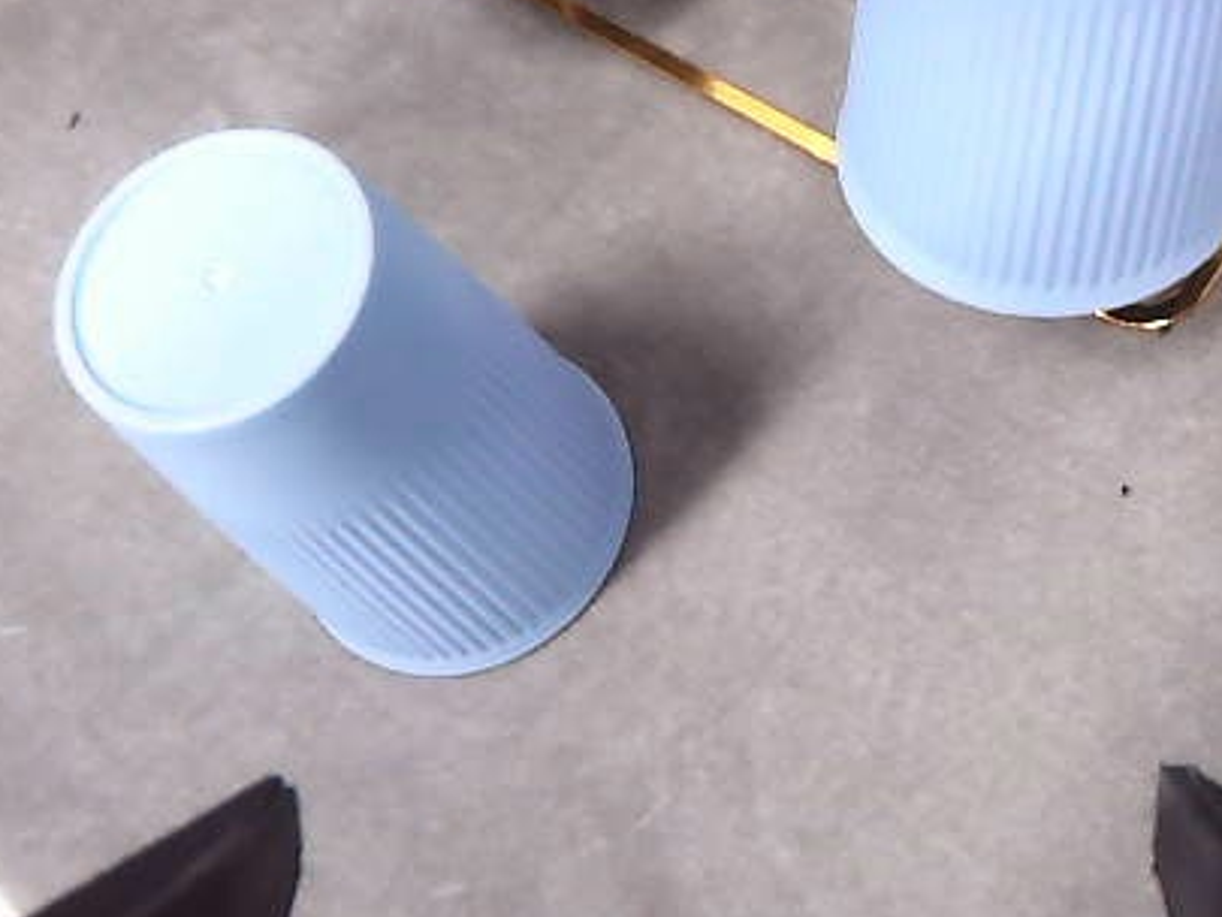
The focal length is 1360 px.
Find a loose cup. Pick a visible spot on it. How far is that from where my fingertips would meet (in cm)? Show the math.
Where the fingertips would meet: at (737, 817), depth: about 12.3 cm
Loose cup: at (327, 390), depth: about 21.6 cm
Ahead = object depth - fingertip depth = 21.6 - 12.3 = 9.3 cm
Right of the fingertips: about -6.4 cm
Down from the fingertips: about -4.6 cm
Straight-line distance = sqrt(ahead^2 + right^2 + down^2) = sqrt(9.3^2 + (-6.4)^2 + (-4.6)^2) = 12.2 cm
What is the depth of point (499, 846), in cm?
28.8
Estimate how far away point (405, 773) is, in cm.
29.8
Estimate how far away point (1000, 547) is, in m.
0.289
